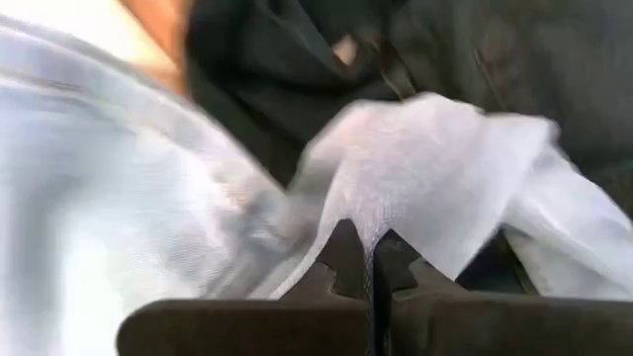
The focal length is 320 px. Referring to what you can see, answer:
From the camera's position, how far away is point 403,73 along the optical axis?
0.271 meters

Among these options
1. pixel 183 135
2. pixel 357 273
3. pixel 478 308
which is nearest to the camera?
pixel 478 308

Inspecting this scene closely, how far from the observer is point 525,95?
0.247m

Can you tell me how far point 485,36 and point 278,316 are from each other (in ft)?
0.887

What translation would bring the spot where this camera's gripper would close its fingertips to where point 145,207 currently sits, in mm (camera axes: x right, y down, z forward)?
(-135, 1, 116)

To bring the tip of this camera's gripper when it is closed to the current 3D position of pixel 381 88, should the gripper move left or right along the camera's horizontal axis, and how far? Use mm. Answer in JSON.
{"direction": "right", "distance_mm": 42}

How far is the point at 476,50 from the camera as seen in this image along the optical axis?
0.243m

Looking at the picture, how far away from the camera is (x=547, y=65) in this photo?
0.771 feet

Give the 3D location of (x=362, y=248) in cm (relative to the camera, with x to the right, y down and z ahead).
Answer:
(1.1, 1.8, 8.2)

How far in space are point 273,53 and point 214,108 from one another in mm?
70

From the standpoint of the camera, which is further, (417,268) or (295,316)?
(417,268)

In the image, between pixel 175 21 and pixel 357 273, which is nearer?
pixel 357 273

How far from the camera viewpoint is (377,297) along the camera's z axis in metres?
0.074

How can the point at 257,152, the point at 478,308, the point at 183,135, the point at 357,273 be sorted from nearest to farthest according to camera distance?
the point at 478,308 → the point at 357,273 → the point at 183,135 → the point at 257,152

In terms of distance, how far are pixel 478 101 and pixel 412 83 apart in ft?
0.180

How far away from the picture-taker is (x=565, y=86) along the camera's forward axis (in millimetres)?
235

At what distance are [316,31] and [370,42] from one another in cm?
4.8

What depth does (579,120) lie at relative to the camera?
23.5 cm

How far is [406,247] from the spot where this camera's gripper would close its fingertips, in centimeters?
3.1

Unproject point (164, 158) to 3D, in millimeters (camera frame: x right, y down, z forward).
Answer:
(-110, -15, 225)

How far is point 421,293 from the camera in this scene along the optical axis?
0.059 metres

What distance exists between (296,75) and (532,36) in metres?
0.180

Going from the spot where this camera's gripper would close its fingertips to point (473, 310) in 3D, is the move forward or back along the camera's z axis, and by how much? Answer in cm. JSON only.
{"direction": "back", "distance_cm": 7.4}

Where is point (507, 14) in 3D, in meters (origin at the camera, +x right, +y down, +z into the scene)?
(0.136, -0.121, 0.229)

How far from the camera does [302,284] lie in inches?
2.49

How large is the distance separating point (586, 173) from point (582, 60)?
3.30 inches

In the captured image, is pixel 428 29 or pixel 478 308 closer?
pixel 478 308
